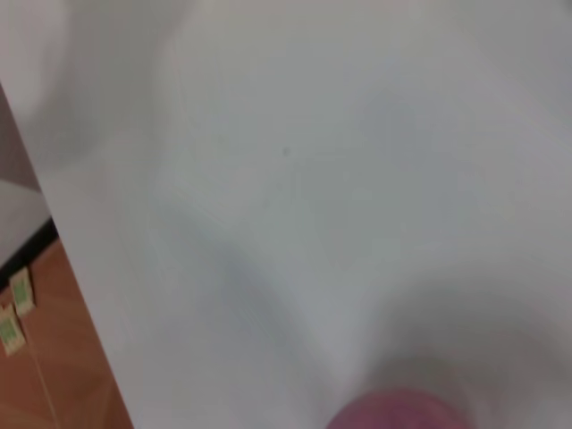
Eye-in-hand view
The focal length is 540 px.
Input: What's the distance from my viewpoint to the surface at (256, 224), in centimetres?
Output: approximately 26.8 cm
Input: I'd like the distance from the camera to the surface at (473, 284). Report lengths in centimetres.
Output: approximately 21.4 cm
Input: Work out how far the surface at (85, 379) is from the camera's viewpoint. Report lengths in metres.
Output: approximately 1.387 m
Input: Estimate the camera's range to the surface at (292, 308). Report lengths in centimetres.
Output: approximately 25.2 cm
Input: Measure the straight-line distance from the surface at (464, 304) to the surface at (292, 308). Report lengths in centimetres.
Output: approximately 7.8 cm
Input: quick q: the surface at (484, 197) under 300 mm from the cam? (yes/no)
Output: yes
